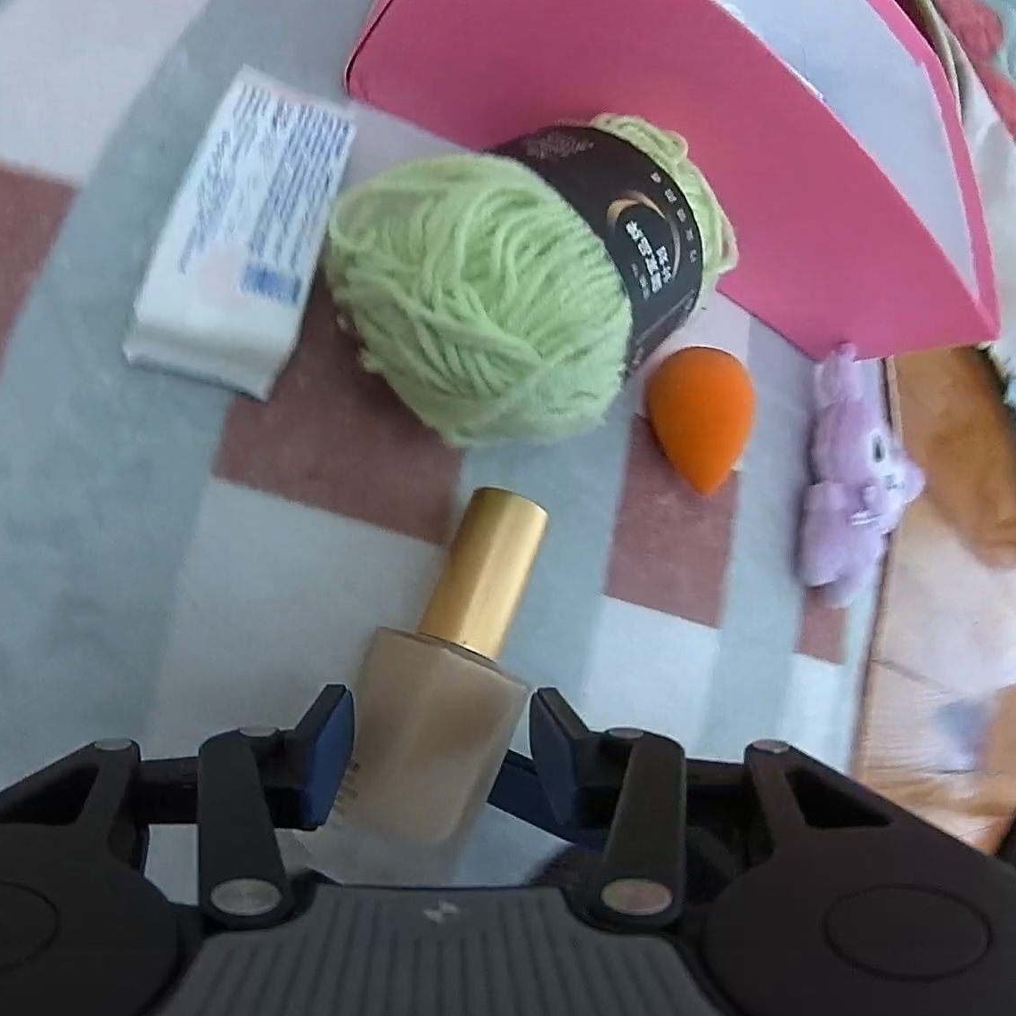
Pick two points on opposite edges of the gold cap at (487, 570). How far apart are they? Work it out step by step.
Real size ~ 2.1 cm
Opposite edges: (446, 555), (526, 586)
Apparent size = sqrt((526 - 446)**2 + (586 - 555)**2) = 86 px
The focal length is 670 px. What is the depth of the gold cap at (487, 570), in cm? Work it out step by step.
Distance from the camera = focal length * real size / apparent size = 670 * 2.1 / 86 = 16.4 cm
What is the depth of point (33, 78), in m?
0.133
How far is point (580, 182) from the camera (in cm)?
13.7
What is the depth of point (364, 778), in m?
0.144
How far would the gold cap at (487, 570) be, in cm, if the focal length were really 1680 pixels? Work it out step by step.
Distance from the camera = focal length * real size / apparent size = 1680 * 2.1 / 86 = 41.0 cm
